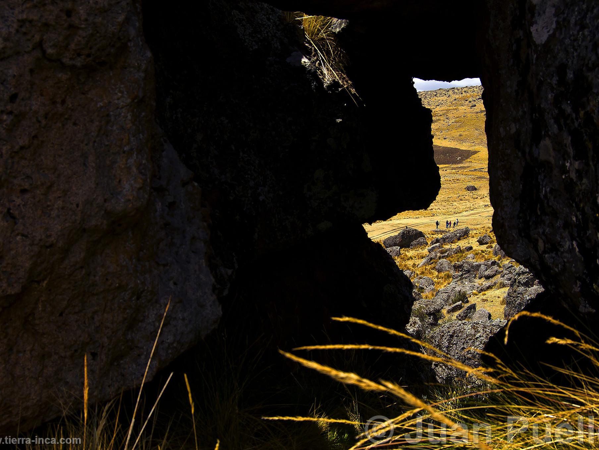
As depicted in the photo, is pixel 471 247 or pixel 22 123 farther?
pixel 471 247

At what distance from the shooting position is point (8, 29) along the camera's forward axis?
2.04 metres

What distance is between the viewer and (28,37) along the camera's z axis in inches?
82.4

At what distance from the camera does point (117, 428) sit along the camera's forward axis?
7.24 ft

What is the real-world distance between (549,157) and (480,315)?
634 cm

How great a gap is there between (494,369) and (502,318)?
722cm

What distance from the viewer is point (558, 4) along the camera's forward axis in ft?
8.28

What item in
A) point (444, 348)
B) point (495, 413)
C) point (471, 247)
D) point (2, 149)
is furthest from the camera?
point (471, 247)

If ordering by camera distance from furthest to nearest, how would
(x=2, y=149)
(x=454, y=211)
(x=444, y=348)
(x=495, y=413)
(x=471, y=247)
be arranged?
(x=454, y=211) → (x=471, y=247) → (x=444, y=348) → (x=495, y=413) → (x=2, y=149)

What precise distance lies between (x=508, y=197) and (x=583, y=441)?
1.80m

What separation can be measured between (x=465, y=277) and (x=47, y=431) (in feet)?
38.9

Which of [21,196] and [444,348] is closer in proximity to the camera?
[21,196]

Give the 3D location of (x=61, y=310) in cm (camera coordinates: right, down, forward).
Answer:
(-99, 35, 219)

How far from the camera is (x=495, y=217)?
329 centimetres

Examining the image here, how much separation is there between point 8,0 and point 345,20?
2.84m

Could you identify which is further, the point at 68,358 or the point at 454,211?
the point at 454,211

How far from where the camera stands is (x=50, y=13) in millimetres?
2131

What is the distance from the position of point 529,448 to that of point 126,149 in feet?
6.22

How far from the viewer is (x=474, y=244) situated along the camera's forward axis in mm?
17381

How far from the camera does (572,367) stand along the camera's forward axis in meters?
3.46

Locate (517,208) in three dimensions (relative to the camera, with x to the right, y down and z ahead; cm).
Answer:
(129, -10, 309)

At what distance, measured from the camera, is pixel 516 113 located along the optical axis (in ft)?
9.92

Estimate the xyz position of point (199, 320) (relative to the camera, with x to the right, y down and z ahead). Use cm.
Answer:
(-49, 47, 257)
